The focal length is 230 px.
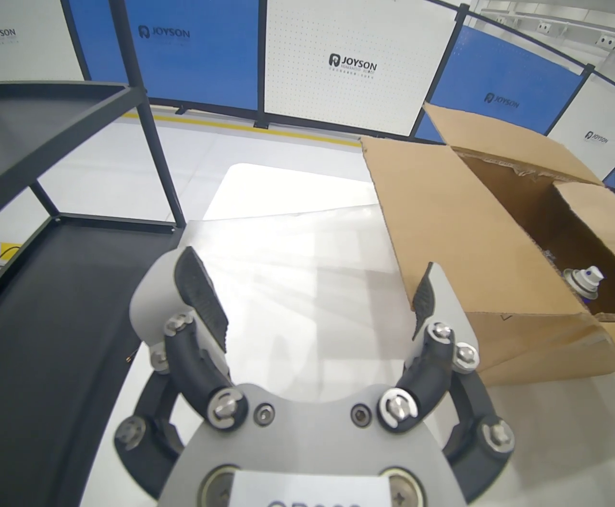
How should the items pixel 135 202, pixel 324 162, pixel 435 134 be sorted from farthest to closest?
pixel 435 134 > pixel 324 162 > pixel 135 202

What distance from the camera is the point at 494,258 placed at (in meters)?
0.156

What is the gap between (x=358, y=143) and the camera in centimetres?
221.4

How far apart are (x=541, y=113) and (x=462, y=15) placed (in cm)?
132.8

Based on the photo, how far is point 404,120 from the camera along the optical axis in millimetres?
2167

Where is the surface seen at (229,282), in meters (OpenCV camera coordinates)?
(-0.105, 0.035, 0.287)

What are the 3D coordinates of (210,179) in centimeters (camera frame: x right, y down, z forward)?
(-67.1, -48.7, 148.1)

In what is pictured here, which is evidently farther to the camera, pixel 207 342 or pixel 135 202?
pixel 135 202

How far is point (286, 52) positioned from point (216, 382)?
236.8cm

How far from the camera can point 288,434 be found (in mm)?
53

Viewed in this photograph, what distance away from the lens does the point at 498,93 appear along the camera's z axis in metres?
1.976

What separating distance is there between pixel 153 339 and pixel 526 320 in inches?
8.70

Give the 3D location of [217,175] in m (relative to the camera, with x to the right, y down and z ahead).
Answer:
(-0.637, -0.529, 1.523)

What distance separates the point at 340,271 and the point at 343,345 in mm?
107

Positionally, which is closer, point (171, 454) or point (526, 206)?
point (171, 454)

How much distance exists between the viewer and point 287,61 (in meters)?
1.800

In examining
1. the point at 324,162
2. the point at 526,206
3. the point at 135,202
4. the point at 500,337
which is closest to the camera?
the point at 500,337

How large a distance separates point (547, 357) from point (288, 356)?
9.62 inches

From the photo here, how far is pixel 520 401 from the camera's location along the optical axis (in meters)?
0.243

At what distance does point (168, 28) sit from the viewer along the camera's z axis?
1.593 metres

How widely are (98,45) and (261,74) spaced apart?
50.12 inches

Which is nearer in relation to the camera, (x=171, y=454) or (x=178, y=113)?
(x=171, y=454)

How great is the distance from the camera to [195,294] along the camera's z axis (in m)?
0.091
